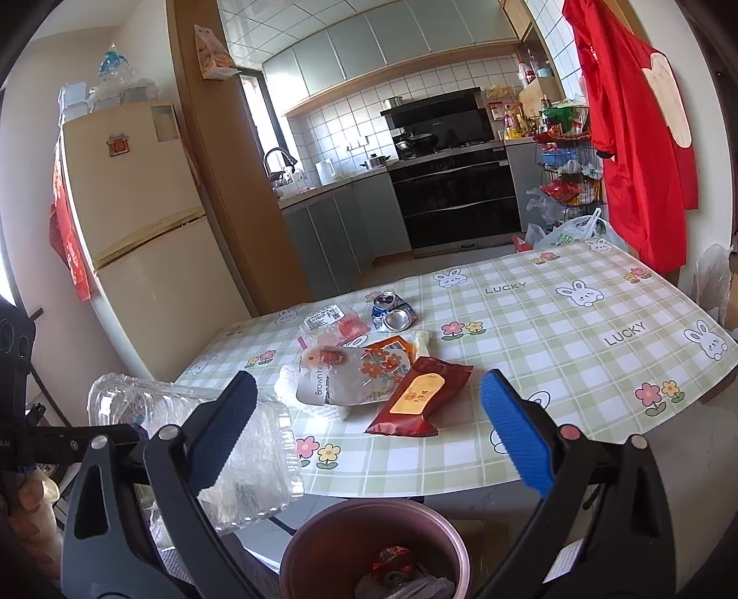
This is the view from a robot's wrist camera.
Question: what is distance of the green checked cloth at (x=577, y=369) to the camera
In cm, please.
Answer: 30.5 centimetres

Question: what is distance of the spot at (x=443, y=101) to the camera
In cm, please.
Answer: 199.4 centimetres

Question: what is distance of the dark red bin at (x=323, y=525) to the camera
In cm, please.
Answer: 32.9 centimetres

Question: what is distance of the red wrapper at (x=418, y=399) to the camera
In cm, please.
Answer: 32.2 centimetres

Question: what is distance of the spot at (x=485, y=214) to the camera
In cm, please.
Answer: 200.4 centimetres

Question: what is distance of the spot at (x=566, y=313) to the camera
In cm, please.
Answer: 41.3 centimetres

